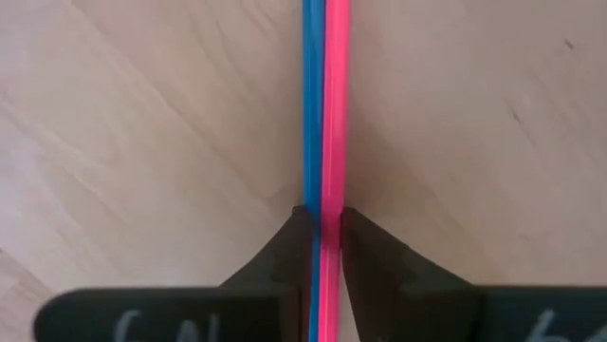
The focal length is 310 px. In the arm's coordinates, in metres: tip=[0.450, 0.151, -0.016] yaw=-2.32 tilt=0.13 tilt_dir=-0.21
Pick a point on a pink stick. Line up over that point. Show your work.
Pink stick: pixel (331, 205)
Going straight down, the gripper lands at: (331, 224)
Gap right in the image ≈ -0.001 m
Gap up in the image ≈ 0.011 m
Image right, in the arm's axes = (cos(yaw), sin(yaw)) = (cos(-2.32), sin(-2.32)) = (-0.681, -0.732)
Image up, in the arm's axes = (-sin(yaw), cos(yaw)) = (0.732, -0.681)
Move = gap right × image right + gap up × image up = -0.001 × (-0.681, -0.732) + 0.011 × (0.732, -0.681) = (0.009, -0.007) m
Target = tip + move = (0.450, 0.151) + (0.009, -0.007) = (0.459, 0.144) m
Distance to move = √(0.009² + (-0.007)²) = 0.011 m
Already lined up (within 0.02 m)? 0.011 < 0.02, so yes
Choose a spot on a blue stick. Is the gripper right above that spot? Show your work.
Blue stick: pixel (310, 113)
Going straight down, the gripper lands at: (331, 224)
Gap right in the image ≈ -0.008 m
Gap up in the image ≈ 0.039 m
Image right, in the arm's axes = (cos(yaw), sin(yaw)) = (cos(-2.32), sin(-2.32)) = (-0.681, -0.732)
Image up, in the arm's axes = (-sin(yaw), cos(yaw)) = (0.732, -0.681)
Move = gap right × image right + gap up × image up = -0.008 × (-0.681, -0.732) + 0.039 × (0.732, -0.681) = (0.034, -0.021) m
Target = tip + move = (0.450, 0.151) + (0.034, -0.021) = (0.484, 0.130) m
Distance to move = √(0.034² + (-0.021)²) = 0.040 m
Lined up (within 0.02 m)? 0.040 ≥ 0.02, so no
